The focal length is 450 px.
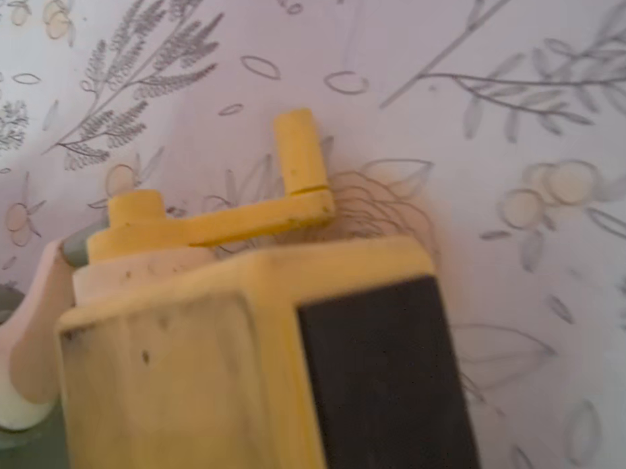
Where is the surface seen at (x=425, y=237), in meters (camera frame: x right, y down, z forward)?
(0.026, 0.001, 0.116)

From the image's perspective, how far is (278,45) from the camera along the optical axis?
129 mm

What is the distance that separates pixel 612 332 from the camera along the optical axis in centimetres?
10.7

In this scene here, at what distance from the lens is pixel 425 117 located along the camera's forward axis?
0.118 m

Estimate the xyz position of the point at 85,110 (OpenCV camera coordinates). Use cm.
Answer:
(-7.8, -4.0, 14.6)

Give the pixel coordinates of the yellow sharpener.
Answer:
(184, 414)

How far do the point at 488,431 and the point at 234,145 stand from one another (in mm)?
93

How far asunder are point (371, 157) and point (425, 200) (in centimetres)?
1.7

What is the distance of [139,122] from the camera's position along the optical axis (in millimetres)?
140

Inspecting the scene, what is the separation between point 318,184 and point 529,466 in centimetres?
7.5

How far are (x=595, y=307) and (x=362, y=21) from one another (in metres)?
0.082

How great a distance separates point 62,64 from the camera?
14.9cm

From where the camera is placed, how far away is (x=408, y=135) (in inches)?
4.69

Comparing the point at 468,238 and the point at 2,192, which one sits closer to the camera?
the point at 468,238

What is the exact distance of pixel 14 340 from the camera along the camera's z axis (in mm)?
105

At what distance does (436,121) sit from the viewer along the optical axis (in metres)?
0.118

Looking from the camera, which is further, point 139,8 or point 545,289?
point 139,8
